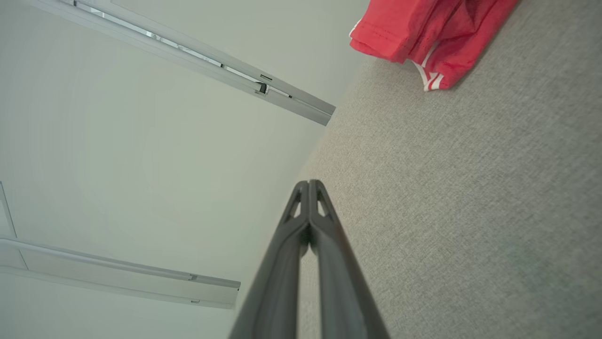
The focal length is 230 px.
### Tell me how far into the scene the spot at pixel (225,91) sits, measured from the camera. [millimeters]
667

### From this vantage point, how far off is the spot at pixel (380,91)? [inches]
10.8

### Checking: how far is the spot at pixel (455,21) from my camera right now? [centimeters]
16.2

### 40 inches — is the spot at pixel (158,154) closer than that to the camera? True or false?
true

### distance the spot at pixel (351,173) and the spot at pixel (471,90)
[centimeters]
13.9

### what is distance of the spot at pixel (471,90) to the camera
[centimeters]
16.5

